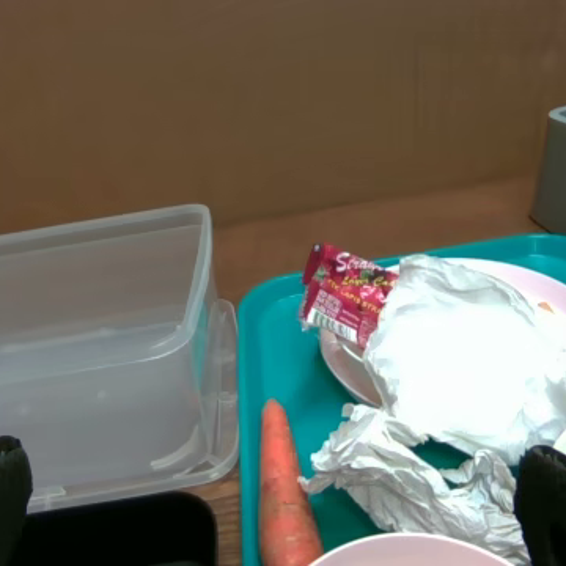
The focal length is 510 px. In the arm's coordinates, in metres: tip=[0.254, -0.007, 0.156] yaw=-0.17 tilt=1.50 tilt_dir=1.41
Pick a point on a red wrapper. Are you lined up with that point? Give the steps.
Red wrapper: at (348, 285)
Where the gripper would land, going straight down: below the picture
Offset right in the picture ≈ 0.034 m
Offset up in the picture ≈ 0.221 m
Picture right, in the arm's axes = (cos(yaw), sin(yaw)) = (cos(-0.17), sin(-0.17)) = (0.986, -0.169)
Picture up, in the arm's axes = (-sin(yaw), cos(yaw)) = (0.169, 0.986)
Move = offset right × picture right + offset up × picture up = 0.034 × (0.986, -0.169) + 0.221 × (0.169, 0.986) = (0.071, 0.212) m
Goal = tip + move = (0.254, -0.007) + (0.071, 0.212) = (0.325, 0.205) m
Length of the move = √(0.071² + 0.212²) = 0.224 m
Lined up (within 0.02 m)? 0.224 ≥ 0.02, so no
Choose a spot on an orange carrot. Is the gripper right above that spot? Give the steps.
Orange carrot: at (290, 533)
Where the gripper would land, going straight down: below the picture
Offset right in the picture ≈ -0.012 m
Offset up in the picture ≈ 0.076 m
Picture right, in the arm's axes = (cos(yaw), sin(yaw)) = (cos(-0.17), sin(-0.17)) = (0.986, -0.169)
Picture up, in the arm's axes = (-sin(yaw), cos(yaw)) = (0.169, 0.986)
Move = offset right × picture right + offset up × picture up = -0.012 × (0.986, -0.169) + 0.076 × (0.169, 0.986) = (0.001, 0.077) m
Goal = tip + move = (0.254, -0.007) + (0.001, 0.077) = (0.255, 0.070) m
Length of the move = √(0.001² + 0.077²) = 0.077 m
Lined up (within 0.02 m)? 0.077 ≥ 0.02, so no
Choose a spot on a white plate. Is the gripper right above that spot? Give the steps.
White plate: at (541, 288)
Where the gripper would land, going straight down: below the picture
Offset right in the picture ≈ 0.180 m
Offset up in the picture ≈ 0.260 m
Picture right, in the arm's axes = (cos(yaw), sin(yaw)) = (cos(-0.17), sin(-0.17)) = (0.986, -0.169)
Picture up, in the arm's axes = (-sin(yaw), cos(yaw)) = (0.169, 0.986)
Move = offset right × picture right + offset up × picture up = 0.180 × (0.986, -0.169) + 0.260 × (0.169, 0.986) = (0.221, 0.226) m
Goal = tip + move = (0.254, -0.007) + (0.221, 0.226) = (0.475, 0.219) m
Length of the move = √(0.221² + 0.226²) = 0.316 m
Lined up (within 0.02 m)? 0.316 ≥ 0.02, so no
